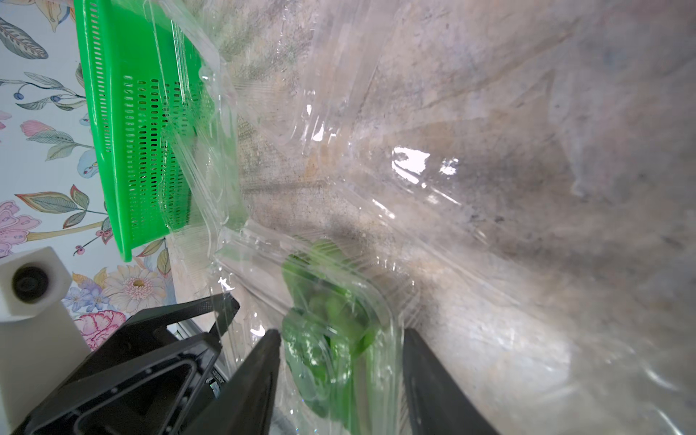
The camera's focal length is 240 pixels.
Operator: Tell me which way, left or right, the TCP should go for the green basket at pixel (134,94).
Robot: left
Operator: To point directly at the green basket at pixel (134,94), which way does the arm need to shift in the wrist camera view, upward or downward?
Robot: up
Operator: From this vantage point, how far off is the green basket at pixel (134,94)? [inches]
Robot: approx. 11 inches
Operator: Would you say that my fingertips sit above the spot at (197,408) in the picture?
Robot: yes
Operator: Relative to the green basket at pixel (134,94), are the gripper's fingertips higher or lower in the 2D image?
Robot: lower
